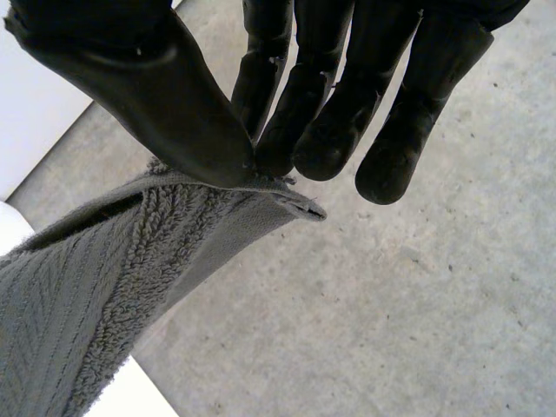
the spot at column 473, row 107 or the spot at column 22, row 185 farther away:
the spot at column 22, row 185
the spot at column 16, row 134 farther than the spot at column 197, row 400 by:
12.6cm
camera depth of the spot at column 99, row 168:
89.2cm
